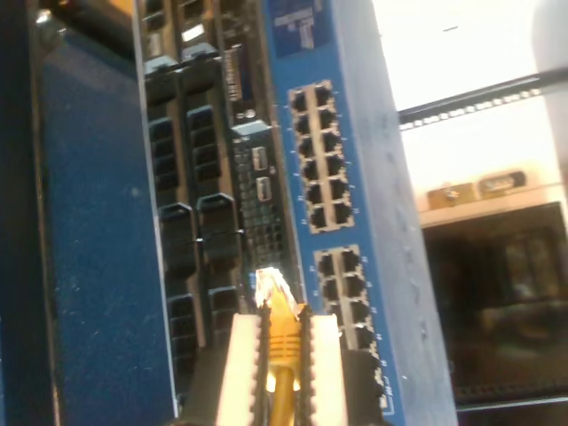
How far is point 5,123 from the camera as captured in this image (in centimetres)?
38.6

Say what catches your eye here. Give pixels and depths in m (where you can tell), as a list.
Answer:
- thin pale-yellow network cable (281,330)
- blue rack-mounted network switch (356,177): 0.306 m

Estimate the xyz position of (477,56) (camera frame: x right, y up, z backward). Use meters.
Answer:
(0.351, 0.290, -1.023)

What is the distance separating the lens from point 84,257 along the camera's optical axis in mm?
464

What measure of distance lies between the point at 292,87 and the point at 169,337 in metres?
0.163

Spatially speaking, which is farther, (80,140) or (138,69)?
(80,140)

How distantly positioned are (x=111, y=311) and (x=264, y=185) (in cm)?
24.9

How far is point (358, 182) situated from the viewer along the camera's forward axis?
12.01 inches

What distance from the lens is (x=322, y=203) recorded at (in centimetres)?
30.7

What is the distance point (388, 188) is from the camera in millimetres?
379

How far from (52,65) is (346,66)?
26.8 centimetres

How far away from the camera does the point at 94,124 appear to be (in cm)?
49.9

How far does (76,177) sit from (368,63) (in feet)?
0.861

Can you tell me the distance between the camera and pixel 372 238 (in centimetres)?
29.7

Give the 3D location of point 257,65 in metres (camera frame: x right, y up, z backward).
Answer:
(-0.019, 0.085, -0.316)

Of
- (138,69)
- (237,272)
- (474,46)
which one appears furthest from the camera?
(474,46)

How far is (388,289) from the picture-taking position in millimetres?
303

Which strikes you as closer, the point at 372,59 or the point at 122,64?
the point at 372,59
